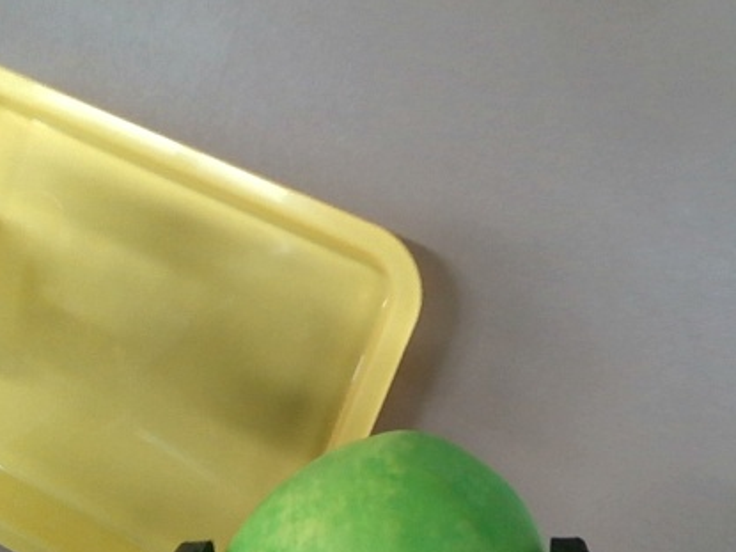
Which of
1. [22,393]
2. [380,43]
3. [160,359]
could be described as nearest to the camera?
[380,43]

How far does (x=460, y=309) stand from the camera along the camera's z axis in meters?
0.359

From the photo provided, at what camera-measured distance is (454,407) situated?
362mm

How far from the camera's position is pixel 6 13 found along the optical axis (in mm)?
434

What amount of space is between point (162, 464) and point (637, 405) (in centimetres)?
27.3

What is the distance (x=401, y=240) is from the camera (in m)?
0.367

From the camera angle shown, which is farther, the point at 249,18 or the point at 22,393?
the point at 22,393

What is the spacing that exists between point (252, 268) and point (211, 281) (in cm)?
2.6

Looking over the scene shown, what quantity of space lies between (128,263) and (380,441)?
0.979 feet

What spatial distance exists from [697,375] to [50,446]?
0.381 m

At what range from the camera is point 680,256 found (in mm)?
325

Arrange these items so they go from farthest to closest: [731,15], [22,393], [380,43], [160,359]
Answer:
[22,393]
[160,359]
[380,43]
[731,15]

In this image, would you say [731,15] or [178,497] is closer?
[731,15]

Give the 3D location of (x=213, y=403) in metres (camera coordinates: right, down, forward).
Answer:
(-0.088, 0.074, 0.399)

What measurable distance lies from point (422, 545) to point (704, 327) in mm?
252

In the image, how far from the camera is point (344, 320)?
1.225 ft

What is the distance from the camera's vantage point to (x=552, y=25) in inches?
13.37

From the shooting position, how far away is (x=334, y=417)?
37.6 centimetres

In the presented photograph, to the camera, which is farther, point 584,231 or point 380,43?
point 380,43

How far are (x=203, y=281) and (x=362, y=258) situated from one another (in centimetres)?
9.9

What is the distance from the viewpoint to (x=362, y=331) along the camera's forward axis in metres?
0.371

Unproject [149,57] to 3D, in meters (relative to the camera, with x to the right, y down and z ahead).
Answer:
(-0.123, -0.123, 0.407)

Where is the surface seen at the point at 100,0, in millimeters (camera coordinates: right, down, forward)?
(-153, -157, 415)
